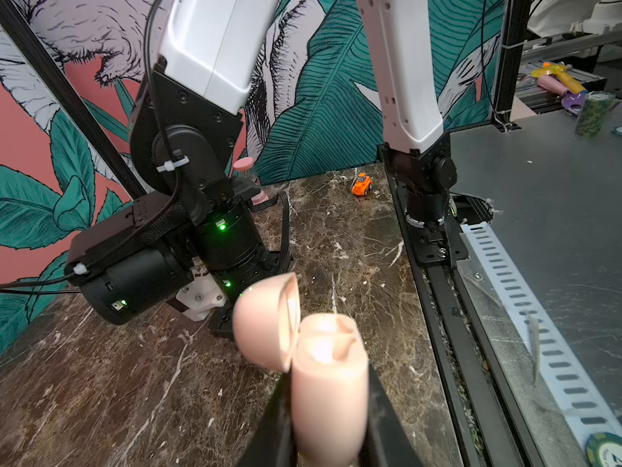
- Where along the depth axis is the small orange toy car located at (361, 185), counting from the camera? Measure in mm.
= 535
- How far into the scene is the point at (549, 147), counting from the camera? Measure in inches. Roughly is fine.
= 19
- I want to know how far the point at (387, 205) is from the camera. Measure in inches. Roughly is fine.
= 20
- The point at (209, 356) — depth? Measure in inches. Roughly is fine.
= 15
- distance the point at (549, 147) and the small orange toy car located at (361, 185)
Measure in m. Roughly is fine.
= 0.38
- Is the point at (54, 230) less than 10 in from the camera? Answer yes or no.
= no
